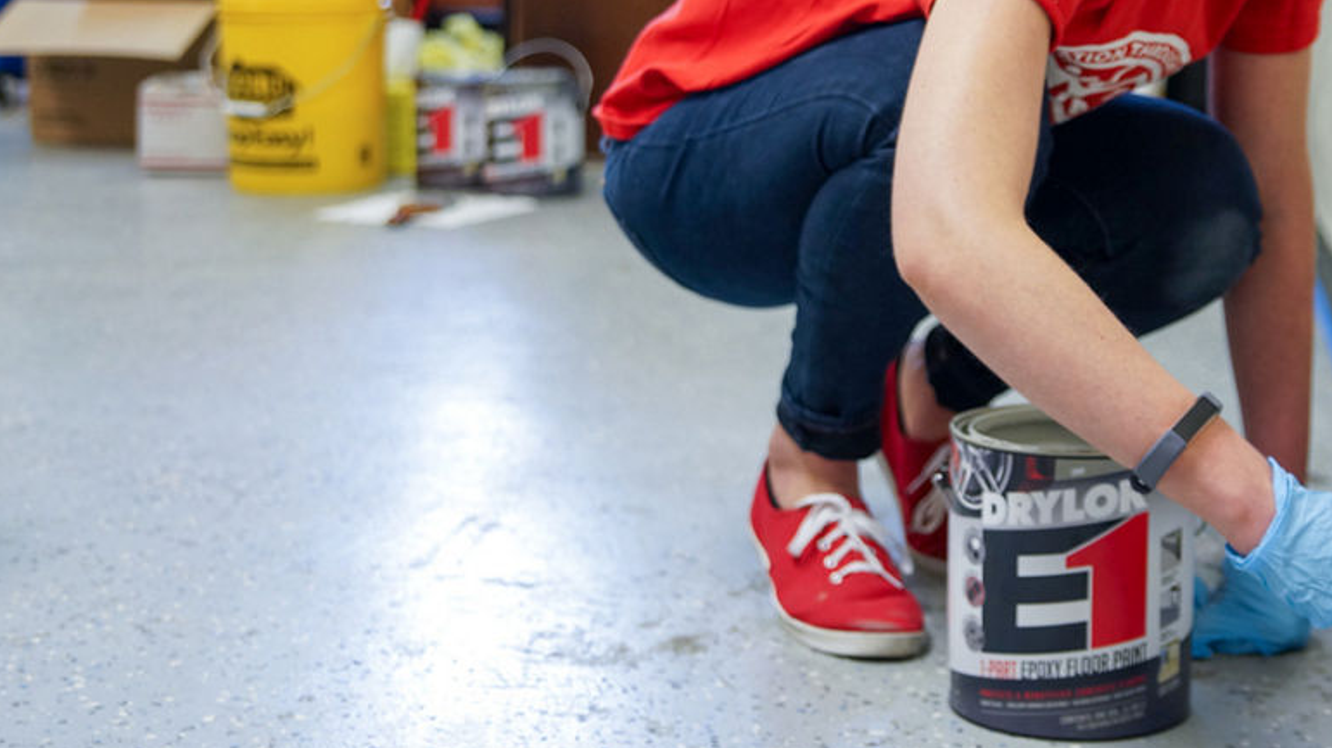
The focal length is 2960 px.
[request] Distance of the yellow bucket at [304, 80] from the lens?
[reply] 4.89 m
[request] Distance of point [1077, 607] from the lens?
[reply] 2.83 m
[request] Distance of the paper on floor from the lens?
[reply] 4.71 m
